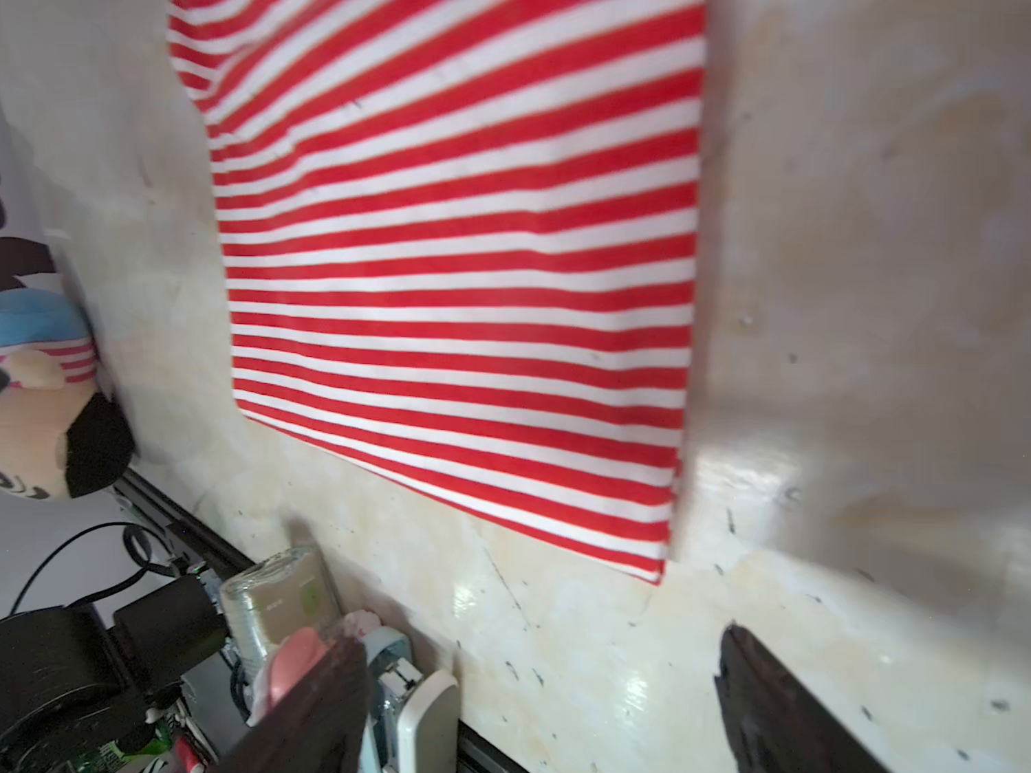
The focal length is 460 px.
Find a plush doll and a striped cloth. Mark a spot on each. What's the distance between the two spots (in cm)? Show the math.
Plush doll: at (49, 437), depth ~ 38.0 cm
Striped cloth: at (457, 150), depth ~ 12.6 cm
Difference across the image ~ 39.4 cm
Depth difference = 38.0 - 12.6 = 25.4 cm
Straight-line distance = sqrt(difference across the image**2 + depth difference**2) = sqrt(39.4**2 + 25.4**2) = 46.9 cm
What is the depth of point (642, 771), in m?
0.162
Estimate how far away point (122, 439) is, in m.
0.432
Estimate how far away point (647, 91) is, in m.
0.098
